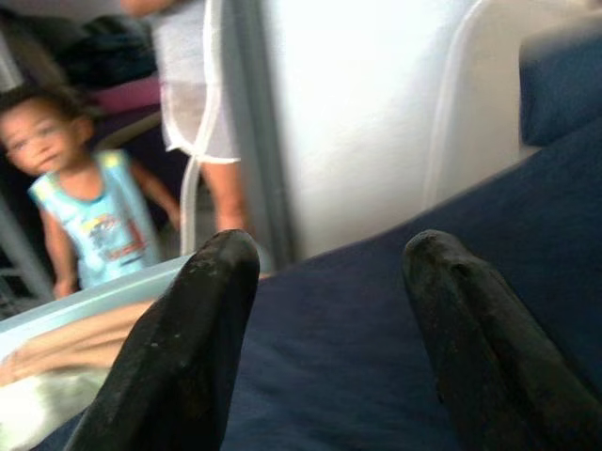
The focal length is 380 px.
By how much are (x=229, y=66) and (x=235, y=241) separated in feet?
2.037

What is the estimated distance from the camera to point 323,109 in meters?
0.637

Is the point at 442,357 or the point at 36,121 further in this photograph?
the point at 36,121

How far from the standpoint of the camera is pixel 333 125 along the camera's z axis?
25.40 inches

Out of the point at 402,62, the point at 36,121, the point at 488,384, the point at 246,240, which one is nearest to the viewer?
the point at 488,384

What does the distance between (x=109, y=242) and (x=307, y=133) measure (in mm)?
743

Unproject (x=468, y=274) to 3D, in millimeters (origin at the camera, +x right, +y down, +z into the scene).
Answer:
(31, 9, 72)

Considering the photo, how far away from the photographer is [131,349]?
2.33 inches

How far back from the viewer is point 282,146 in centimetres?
70.0

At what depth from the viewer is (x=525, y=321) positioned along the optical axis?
0.062 metres

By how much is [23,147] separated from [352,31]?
0.805 m

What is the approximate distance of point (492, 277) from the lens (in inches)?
2.81

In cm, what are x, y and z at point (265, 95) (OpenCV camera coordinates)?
(-6.6, -22.3, 66.1)

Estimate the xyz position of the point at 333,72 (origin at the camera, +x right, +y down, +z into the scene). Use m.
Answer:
(0.046, -0.238, 0.598)

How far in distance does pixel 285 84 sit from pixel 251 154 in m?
0.144

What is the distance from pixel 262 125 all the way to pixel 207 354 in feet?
2.167

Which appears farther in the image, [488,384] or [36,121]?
[36,121]

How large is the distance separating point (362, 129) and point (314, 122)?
0.277 feet

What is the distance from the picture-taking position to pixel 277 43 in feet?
1.983

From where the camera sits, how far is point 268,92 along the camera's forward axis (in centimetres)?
65.5

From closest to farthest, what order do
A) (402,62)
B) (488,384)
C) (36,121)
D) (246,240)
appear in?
1. (488,384)
2. (246,240)
3. (402,62)
4. (36,121)

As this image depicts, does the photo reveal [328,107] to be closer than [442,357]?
No

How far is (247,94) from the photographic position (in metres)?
0.665
